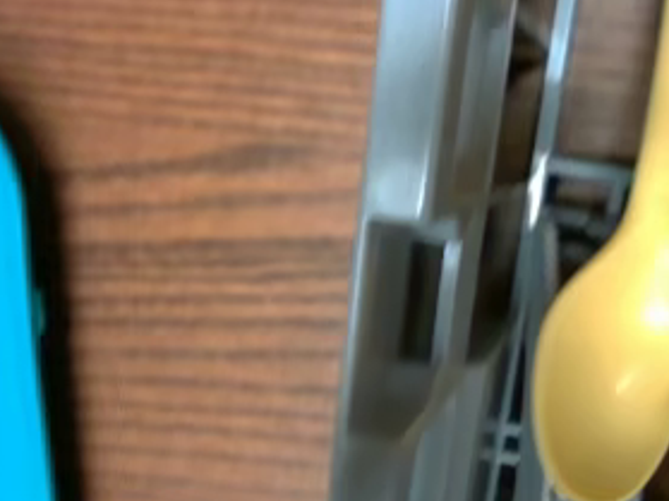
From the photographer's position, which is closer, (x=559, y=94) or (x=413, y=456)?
(x=413, y=456)

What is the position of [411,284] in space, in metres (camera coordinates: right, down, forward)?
(0.011, 0.005, 0.112)

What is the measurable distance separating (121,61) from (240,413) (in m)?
0.10

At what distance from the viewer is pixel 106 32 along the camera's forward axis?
0.23m

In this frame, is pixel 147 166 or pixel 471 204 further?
pixel 147 166

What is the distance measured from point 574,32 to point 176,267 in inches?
4.89

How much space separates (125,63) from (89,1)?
0.02 metres

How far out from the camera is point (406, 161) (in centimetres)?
9.8

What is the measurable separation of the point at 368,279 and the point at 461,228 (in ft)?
0.07

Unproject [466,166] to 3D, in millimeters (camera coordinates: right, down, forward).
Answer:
(19, -12, 113)

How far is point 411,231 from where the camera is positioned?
104 mm

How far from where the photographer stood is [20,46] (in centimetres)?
23.6

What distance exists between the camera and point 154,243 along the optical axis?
0.756ft

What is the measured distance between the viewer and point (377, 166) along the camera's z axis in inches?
3.88

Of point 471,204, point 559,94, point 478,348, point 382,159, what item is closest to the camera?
point 382,159

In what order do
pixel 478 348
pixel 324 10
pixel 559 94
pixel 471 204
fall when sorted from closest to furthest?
pixel 471 204
pixel 478 348
pixel 559 94
pixel 324 10

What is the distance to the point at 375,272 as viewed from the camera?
0.337ft

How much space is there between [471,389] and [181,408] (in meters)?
0.12

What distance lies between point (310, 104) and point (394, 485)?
128 millimetres

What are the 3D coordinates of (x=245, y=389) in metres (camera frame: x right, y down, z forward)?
(-0.024, 0.039, 0.227)

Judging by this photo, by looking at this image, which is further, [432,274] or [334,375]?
[334,375]

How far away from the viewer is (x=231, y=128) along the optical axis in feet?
0.72

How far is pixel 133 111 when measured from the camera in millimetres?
227
